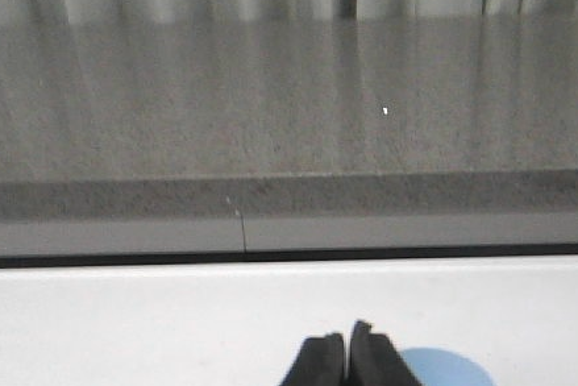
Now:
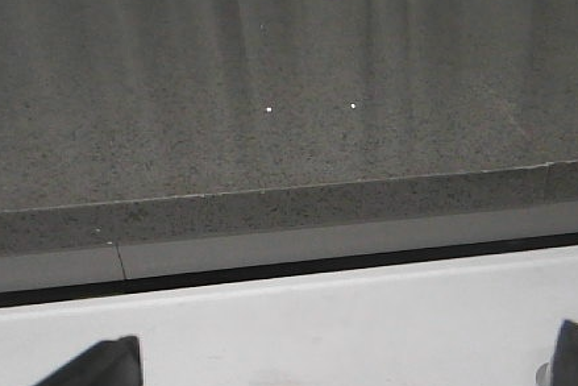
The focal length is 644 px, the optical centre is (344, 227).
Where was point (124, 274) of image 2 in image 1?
[244, 246]
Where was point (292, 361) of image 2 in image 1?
[397, 331]
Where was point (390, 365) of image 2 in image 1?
[493, 343]
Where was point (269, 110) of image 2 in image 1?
[385, 111]
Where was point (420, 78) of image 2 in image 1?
[532, 90]
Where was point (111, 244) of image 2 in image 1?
[237, 215]
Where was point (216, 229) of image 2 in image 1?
[332, 208]
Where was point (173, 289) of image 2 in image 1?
[288, 264]
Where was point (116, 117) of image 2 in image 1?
[247, 113]
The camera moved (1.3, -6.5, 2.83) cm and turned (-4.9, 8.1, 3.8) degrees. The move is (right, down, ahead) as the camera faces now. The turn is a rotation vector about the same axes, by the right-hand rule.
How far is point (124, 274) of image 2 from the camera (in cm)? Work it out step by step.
Match in image 1: (244, 246)
Lens distortion: small
Corrected for the turn = (244, 246) rotated by (4.9, -8.1, -3.8) degrees = (148, 200)
Parallax in y = 200 − 274 = -74 px
Pixels from centre = 200 − 227 = -27 px
Depth = (focal length × move down − pixels from centre × move ahead) / parallax = (644 × (-6.5) − (-27) × 2.83) / (-74) = (-4186 − (-76.41)) / (-74) = -4109.59 / (-74) = 55.5 cm
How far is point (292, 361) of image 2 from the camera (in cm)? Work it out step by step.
Match in image 1: (397, 331)
Lens distortion: small
Corrected for the turn = (397, 331) rotated by (4.9, -8.1, -3.8) degrees = (311, 274)
Parallax in y = 274 − 361 = -87 px
Pixels from centre = 274 − 227 = 47 px
Depth = (focal length × move down − pixels from centre × move ahead) / parallax = (644 × (-6.5) − 47 × 2.83) / (-87) = (-4186 − 133.01) / (-87) = -4319.01 / (-87) = 49.6 cm
